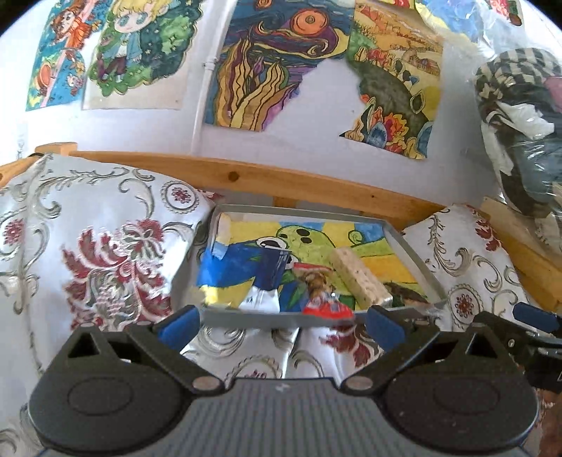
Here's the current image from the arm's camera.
Question: Tell me which of the dark blue packet at column 272, row 271 and the red snack packet at column 325, row 304 is more distant from the lens.
Answer: the dark blue packet

Question: Assess if the pale snack bar at column 360, row 280 is at a larger distance from the camera than the point at column 412, row 257. Reply YES or NO.
Answer: NO

Question: depth from camera for the point at column 383, row 168
Answer: 56.8 cm

Question: 2 cm — is the point at column 148, row 400 closer than that to the camera? Reply YES or NO.
Answer: NO

Question: How far does the camera sit from the grey tray at column 415, row 262?
Answer: 42.8 cm

Question: what is distance of the point at column 112, row 420 to the camera
Answer: 3.8 cm

Question: Which one is closer to the lens, the point at column 292, row 53 or the point at column 336, row 328, in this image?
Answer: the point at column 336, row 328

Question: Is the point at column 371, row 93 less than 26 cm out from the lens? Reply YES or NO.
Answer: NO

